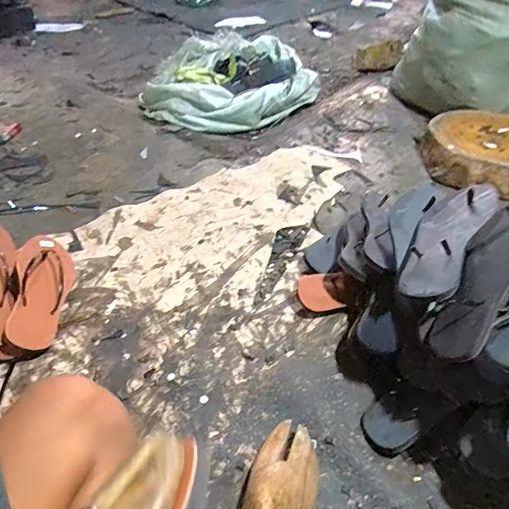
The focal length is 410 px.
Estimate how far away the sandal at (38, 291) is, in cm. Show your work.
Endpoints: (37, 235), (37, 355)
Real size ≈ 21.3 cm
Size in pixels = 355 − 235 = 120 px
Distance = focal length × real size ÷ size in pixels = 410 × 21.3 ÷ 120 = 72.8 cm
